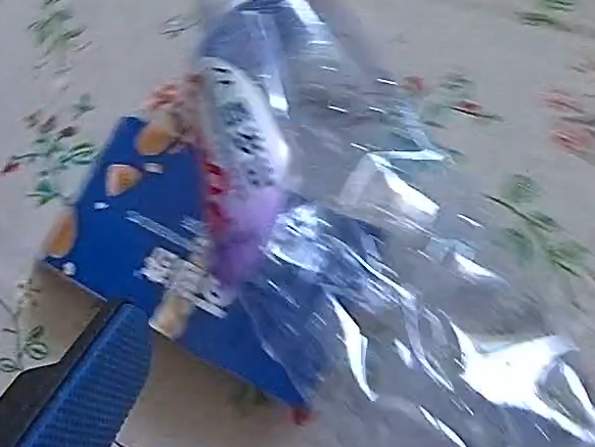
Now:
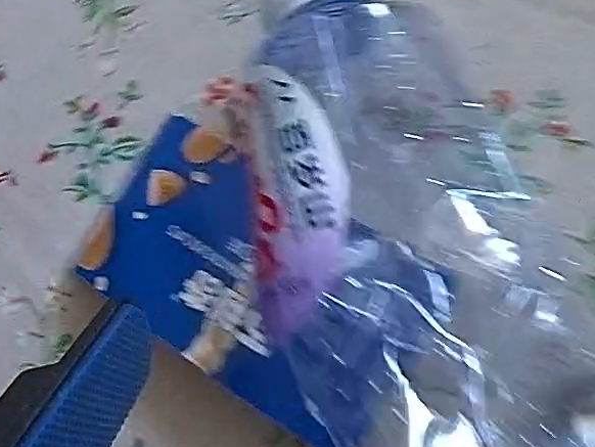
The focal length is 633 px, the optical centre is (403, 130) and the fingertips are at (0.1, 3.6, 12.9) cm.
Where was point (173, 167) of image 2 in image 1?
[128, 161]
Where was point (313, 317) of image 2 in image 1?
[261, 265]
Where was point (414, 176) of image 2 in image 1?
[338, 142]
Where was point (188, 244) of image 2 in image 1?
[146, 226]
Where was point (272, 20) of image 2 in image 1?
[209, 22]
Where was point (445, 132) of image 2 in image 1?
[366, 115]
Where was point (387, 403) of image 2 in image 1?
[332, 342]
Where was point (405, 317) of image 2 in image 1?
[343, 265]
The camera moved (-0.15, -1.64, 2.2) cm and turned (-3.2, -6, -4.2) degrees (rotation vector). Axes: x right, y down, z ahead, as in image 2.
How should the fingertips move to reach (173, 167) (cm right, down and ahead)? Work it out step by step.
Match in image 1: (128, 161)
Lens distortion: noticeable, but triangulation still works here
With the camera's turn undone = (128, 161) rotated by (3.2, 6, 4.2) degrees = (203, 108)
Disparity in y = 108 − 167 = -59 px
Pixels from centre = 108 − 130 = -22 px
Depth = (focal length × move down − pixels from centre × move ahead) / disparity = (633 × (-1.64) − (-22) × 2.2) / (-59) = (-1038.12 − (-48.4)) / (-59) = -989.72 / (-59) = 16.8 cm
Right of the camera ≈ -6.4 cm
Down from the camera ≈ 1.0 cm
From the fingertips = (right, down, depth) − fingertips = (-6.4, 1.0, 16.8) − (0.1, 3.6, 12.9) = (-6.5, -2.6, 3.9) cm
Would closing now pinch that exact spot? no
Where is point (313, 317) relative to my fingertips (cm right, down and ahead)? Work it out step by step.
Match in image 1: (261, 265)
Lens distortion: small
With the camera's turn undone = (261, 265) rotated by (3.2, 6, 4.2) degrees = (322, 218)
Disparity in y = 218 − 317 = -99 px
Pixels from centre = 218 − 130 = 88 px
Depth = (focal length × move down − pixels from centre × move ahead) / disparity = (633 × (-1.64) − 88 × 2.2) / (-99) = (-1038.12 − 193.6) / (-99) = -1231.72 / (-99) = 12.4 cm
Right of the camera = (x − centre x) × depth / focal length = (313 − 403) × 12.4 / 633 = -1.8 cm
Down from the camera = (y − centre y) × depth / focal length = (317 − 130) × 12.4 / 633 = 3.7 cm
From the fingertips = (right, down, depth) − fingertips = (-1.8, 3.7, 12.4) − (0.1, 3.6, 12.9) = (-1.9, 0.1, -0.5) cm
Would closing now pinch that exact spot? yes
